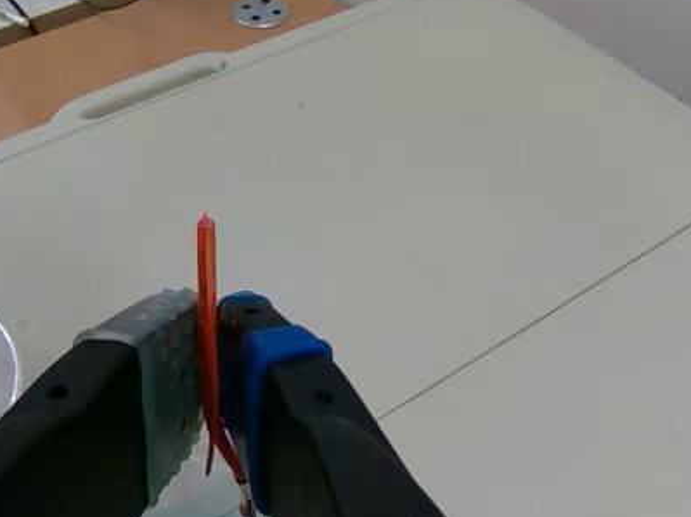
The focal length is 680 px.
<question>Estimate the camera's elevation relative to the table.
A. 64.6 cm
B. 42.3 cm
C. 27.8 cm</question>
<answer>C</answer>
